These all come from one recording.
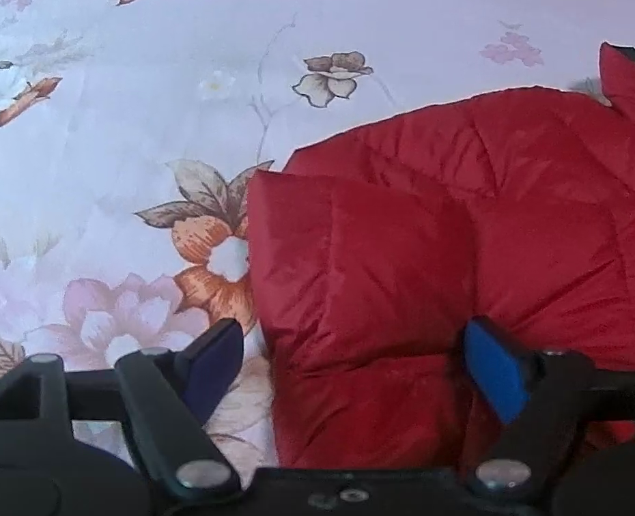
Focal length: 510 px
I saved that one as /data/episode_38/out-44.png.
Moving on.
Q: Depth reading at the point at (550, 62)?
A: Roughly 27.0 cm
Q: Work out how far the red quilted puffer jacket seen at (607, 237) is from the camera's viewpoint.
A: Roughly 14.9 cm
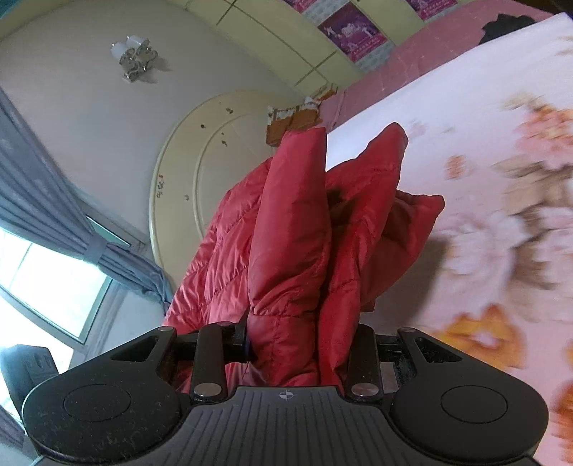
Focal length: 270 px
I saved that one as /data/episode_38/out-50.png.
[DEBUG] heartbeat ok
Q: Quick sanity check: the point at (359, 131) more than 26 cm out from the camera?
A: Yes
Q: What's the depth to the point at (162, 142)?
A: Roughly 121.6 cm
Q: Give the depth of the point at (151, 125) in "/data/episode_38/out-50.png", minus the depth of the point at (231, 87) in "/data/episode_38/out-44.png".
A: 93.5 cm
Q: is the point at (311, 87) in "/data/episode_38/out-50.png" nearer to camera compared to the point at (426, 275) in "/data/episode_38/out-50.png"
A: No
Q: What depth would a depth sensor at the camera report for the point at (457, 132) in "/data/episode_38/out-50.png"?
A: Roughly 25.4 cm
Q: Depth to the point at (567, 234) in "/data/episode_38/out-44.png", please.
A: Roughly 15.3 cm
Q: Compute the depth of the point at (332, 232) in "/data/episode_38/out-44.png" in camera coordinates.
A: Roughly 15.3 cm
